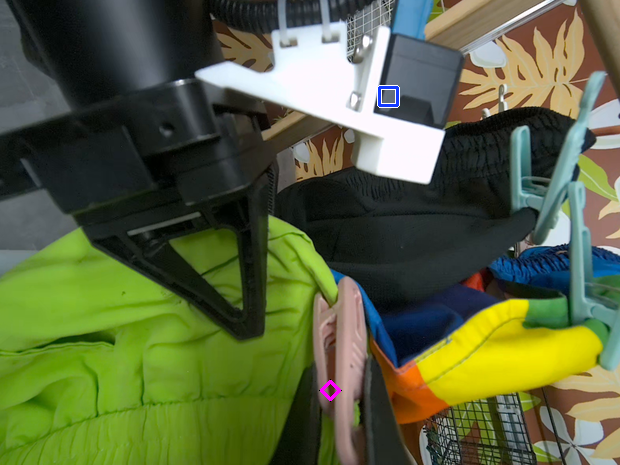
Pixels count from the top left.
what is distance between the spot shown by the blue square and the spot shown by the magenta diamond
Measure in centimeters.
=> 9.5cm
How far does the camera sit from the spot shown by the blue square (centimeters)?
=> 9.0cm
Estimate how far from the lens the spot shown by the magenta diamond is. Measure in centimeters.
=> 8.7cm
